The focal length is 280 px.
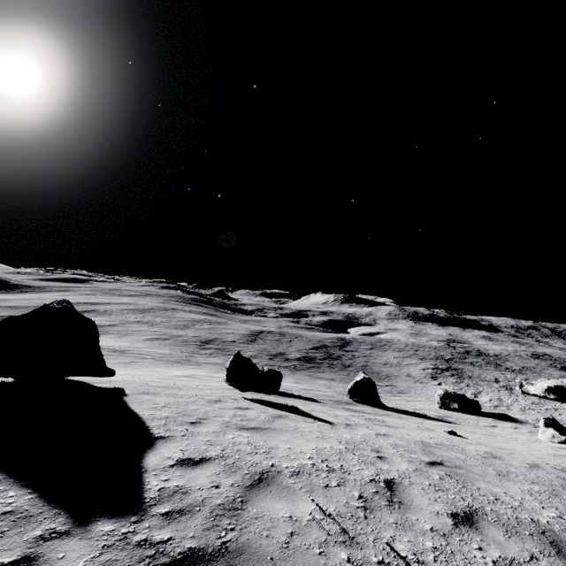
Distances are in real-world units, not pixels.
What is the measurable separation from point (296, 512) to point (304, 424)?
4304 millimetres

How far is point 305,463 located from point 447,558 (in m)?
2.30

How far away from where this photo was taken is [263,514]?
347 centimetres

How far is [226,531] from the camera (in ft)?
10.2

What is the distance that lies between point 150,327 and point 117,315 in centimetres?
1900

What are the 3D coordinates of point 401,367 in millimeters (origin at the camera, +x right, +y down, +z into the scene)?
(19111, 13570, 45469)

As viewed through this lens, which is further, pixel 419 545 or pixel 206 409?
pixel 206 409

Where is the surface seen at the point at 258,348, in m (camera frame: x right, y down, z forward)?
(-3.96, 10.57, 46.03)

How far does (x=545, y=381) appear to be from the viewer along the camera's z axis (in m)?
34.7

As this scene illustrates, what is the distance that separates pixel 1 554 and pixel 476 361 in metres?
67.9

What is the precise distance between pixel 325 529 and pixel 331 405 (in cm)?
1256

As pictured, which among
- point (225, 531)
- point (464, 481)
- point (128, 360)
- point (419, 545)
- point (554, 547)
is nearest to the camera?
point (225, 531)

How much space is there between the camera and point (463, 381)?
132 ft

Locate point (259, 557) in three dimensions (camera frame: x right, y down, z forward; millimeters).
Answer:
(-233, 2727, 2811)

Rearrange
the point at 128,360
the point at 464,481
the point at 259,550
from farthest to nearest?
1. the point at 128,360
2. the point at 464,481
3. the point at 259,550

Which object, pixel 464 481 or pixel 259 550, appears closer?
pixel 259 550

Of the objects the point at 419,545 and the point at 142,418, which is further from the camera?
the point at 142,418

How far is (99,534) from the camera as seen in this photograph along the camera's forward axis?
9.19 feet

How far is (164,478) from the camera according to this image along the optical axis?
391 centimetres

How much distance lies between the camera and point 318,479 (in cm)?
449

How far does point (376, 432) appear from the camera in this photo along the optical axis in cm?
839

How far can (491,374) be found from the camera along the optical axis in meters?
46.2

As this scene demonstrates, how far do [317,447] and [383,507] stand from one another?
2.09 metres
